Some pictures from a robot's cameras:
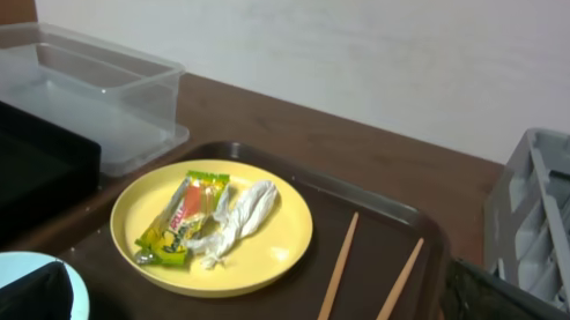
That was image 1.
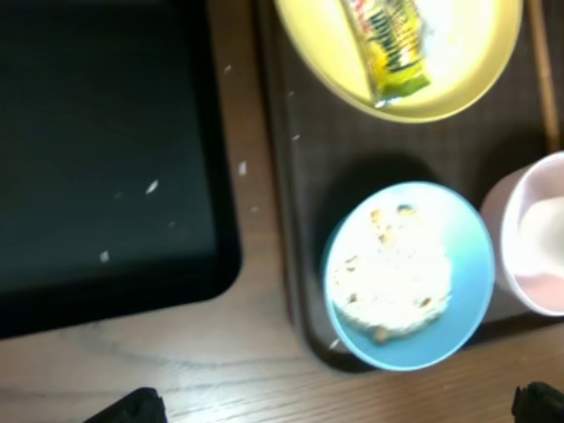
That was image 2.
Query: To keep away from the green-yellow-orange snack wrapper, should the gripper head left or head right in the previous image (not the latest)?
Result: right
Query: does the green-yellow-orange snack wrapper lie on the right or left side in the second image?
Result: right
